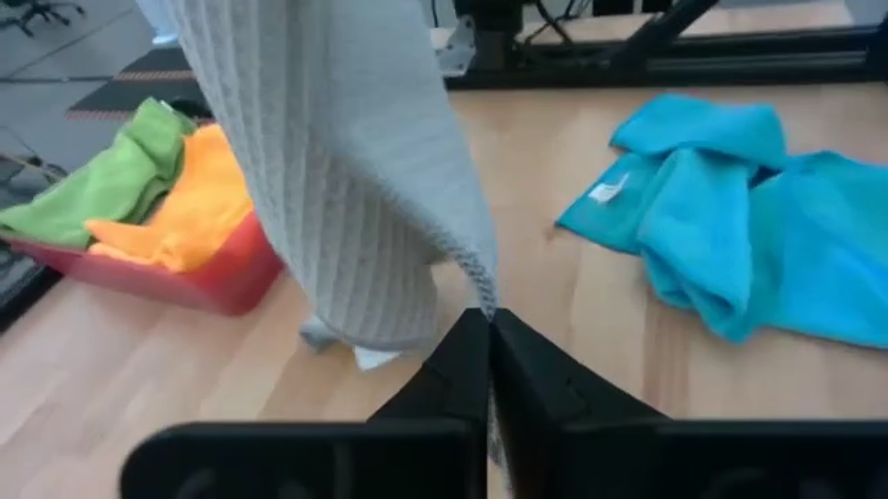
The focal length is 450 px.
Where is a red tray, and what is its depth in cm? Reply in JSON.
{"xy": [224, 289], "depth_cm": 33.6}
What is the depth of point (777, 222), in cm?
28.8
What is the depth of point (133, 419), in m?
0.316
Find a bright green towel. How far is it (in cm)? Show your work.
Location: (113, 189)
Edges: (39, 240), (192, 123)
Apparent span = sqrt((192 - 39)**2 + (240 - 123)**2) = 193 px
Actual span ~ 17.0 cm
Depth = focal length * actual span / apparent span = 450 * 17.0 / 193 = 39.6 cm
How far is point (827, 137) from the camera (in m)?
0.367
